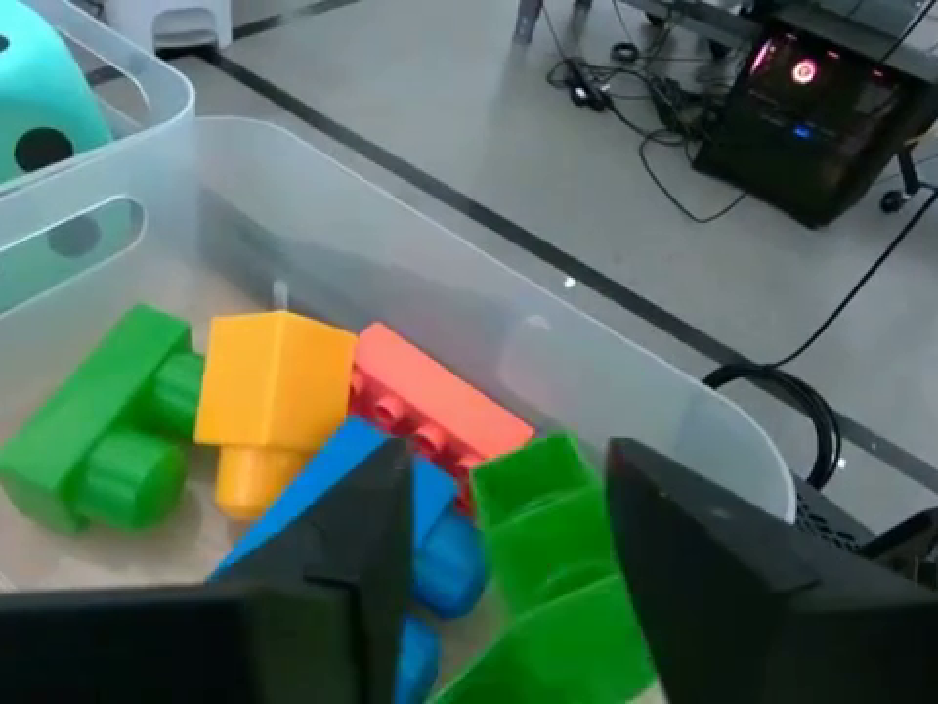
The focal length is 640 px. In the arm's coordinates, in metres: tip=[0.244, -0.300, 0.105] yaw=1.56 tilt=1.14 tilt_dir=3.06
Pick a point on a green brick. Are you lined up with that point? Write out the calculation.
Green brick: at (561, 566)
Spot straight below the gripper: (439, 655)
Error right in the image ≈ 0.018 m
Error up in the image ≈ -0.001 m
Image right, in the arm's axes = (cos(yaw), sin(yaw)) = (cos(1.56), sin(1.56)) = (0.011, 1.000)
Image up, in the arm's axes = (-sin(yaw), cos(yaw)) = (-1.000, 0.011)
Move = error right × image right + error up × image up = 0.018 × (0.011, 1.000) + (-0.001) × (-1.000, 0.011) = (0.001, 0.018) m
Target = tip + move = (0.244, -0.300) + (0.001, 0.018) = (0.245, -0.282) m
Distance to move = √(0.001² + 0.018²) = 0.018 m
Lined up (within 0.02 m)? 0.018 < 0.02, so yes
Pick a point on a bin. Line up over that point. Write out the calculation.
Bin: at (438, 280)
Spot straight below the gripper: (439, 655)
Error right in the image ≈ -0.011 m
Error up in the image ≈ 0.083 m
Image right, in the arm's axes = (cos(yaw), sin(yaw)) = (cos(1.56), sin(1.56)) = (0.011, 1.000)
Image up, in the arm's axes = (-sin(yaw), cos(yaw)) = (-1.000, 0.011)
Move = error right × image right + error up × image up = -0.011 × (0.011, 1.000) + 0.083 × (-1.000, 0.011) = (-0.083, -0.010) m
Target = tip + move = (0.244, -0.300) + (-0.083, -0.010) = (0.161, -0.310) m
Distance to move = √((-0.083)² + (-0.010)²) = 0.084 m
Lined up to begin with (within 0.02 m)? 0.084 ≥ 0.02, so no
